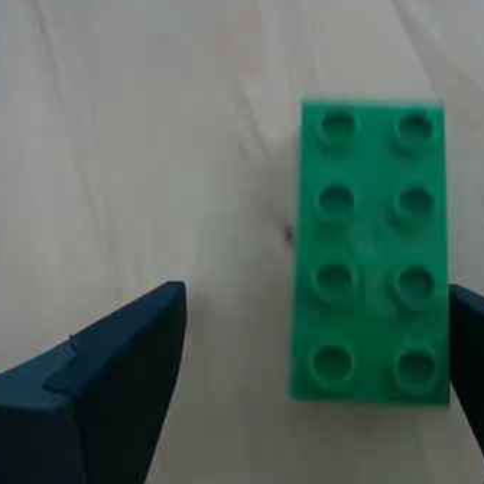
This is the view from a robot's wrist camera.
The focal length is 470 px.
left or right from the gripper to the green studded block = right
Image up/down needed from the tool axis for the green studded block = up
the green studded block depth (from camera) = 9.8 centimeters
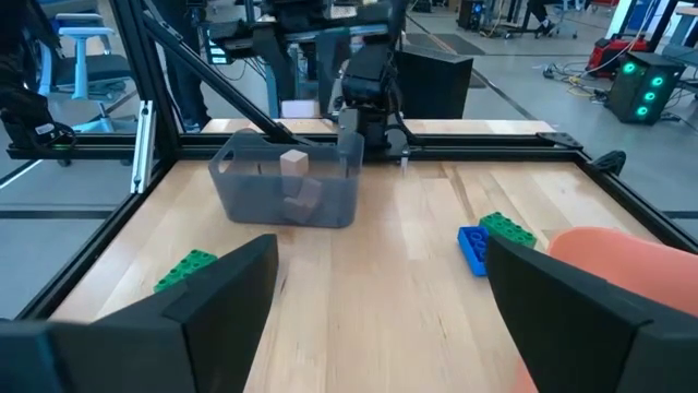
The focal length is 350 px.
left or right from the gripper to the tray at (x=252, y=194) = left
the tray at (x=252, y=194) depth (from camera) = 44.1 centimeters
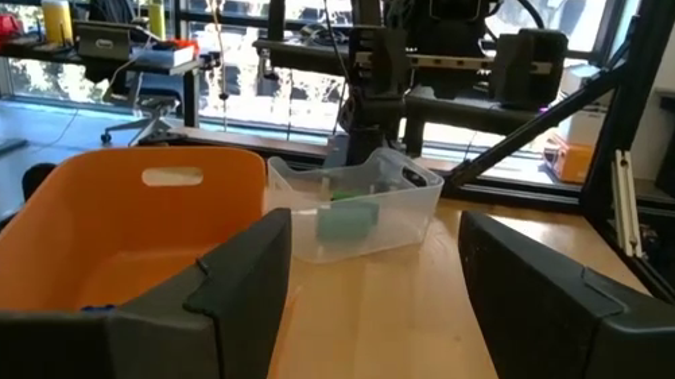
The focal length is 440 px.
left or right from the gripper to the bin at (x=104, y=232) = left
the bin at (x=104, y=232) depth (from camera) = 45.0 centimeters
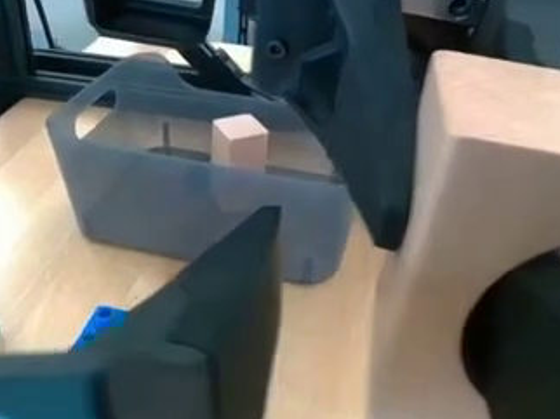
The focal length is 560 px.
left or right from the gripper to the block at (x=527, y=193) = right
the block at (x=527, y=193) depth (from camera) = 7.6 centimeters
